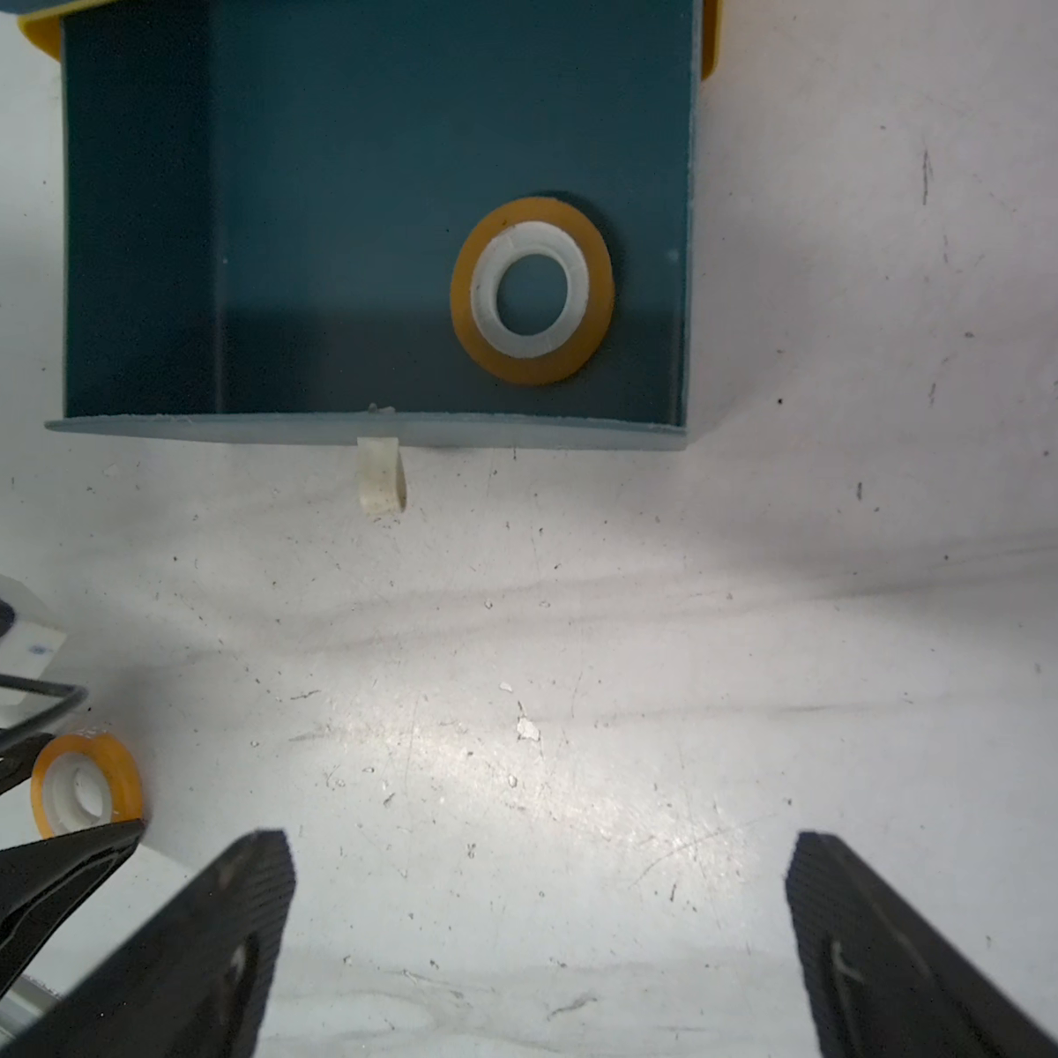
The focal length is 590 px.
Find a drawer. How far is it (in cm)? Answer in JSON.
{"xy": [357, 184], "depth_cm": 21.7}
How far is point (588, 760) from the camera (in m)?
0.201
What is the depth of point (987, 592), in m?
0.170
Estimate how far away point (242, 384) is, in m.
0.231
